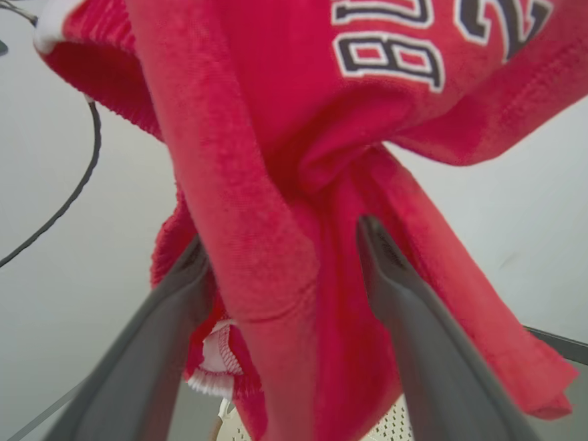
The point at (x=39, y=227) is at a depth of 50 cm.
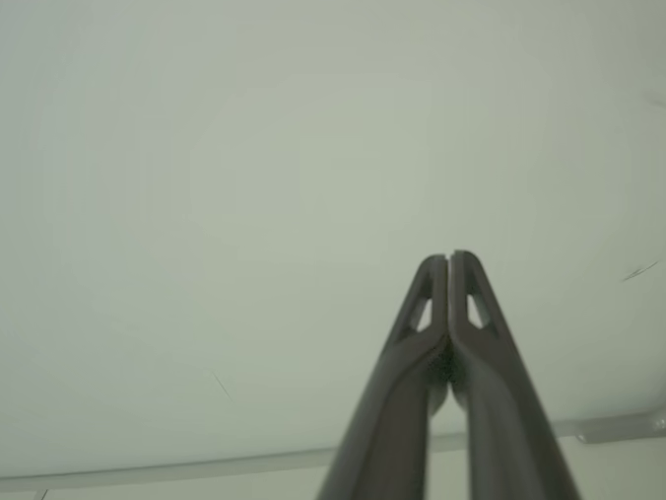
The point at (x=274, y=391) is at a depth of 83 cm.
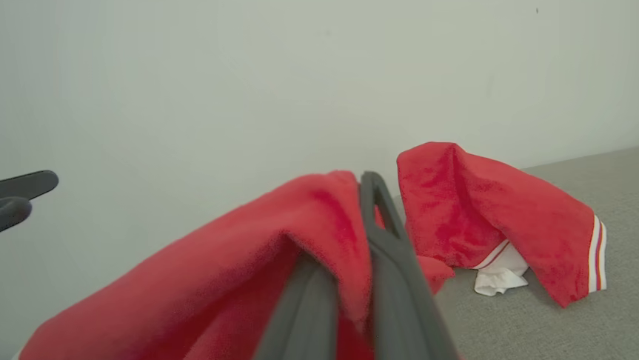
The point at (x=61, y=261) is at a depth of 68 cm.
